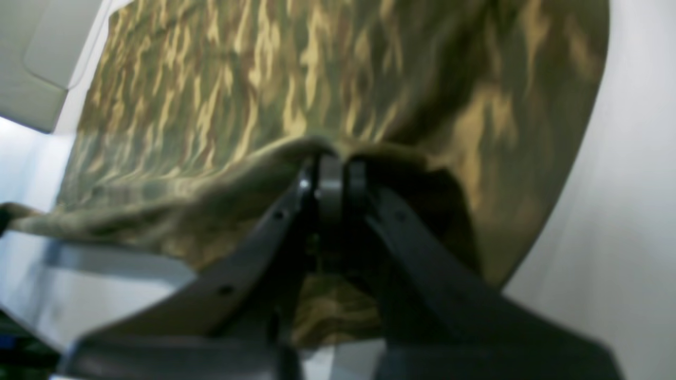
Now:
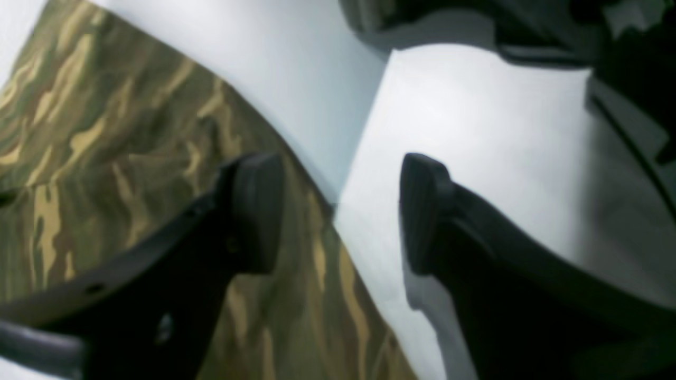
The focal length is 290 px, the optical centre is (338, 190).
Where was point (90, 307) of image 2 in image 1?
on the gripper
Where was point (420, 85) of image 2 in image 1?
out of view
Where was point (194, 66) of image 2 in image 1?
out of view
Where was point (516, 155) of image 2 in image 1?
out of view
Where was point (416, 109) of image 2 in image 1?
out of view
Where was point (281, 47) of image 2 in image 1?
out of view
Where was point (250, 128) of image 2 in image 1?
out of view
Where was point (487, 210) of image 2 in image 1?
on the gripper
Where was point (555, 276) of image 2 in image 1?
on the gripper
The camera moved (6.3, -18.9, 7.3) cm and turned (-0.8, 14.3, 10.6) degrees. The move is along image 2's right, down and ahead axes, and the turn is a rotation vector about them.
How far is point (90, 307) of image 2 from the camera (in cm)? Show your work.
In image 1: it moves with the camera, so can't triangulate
Depth ~ 4.7 cm
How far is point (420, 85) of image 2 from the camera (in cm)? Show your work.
In image 1: out of view, so can't triangulate
Depth ~ 14.3 cm
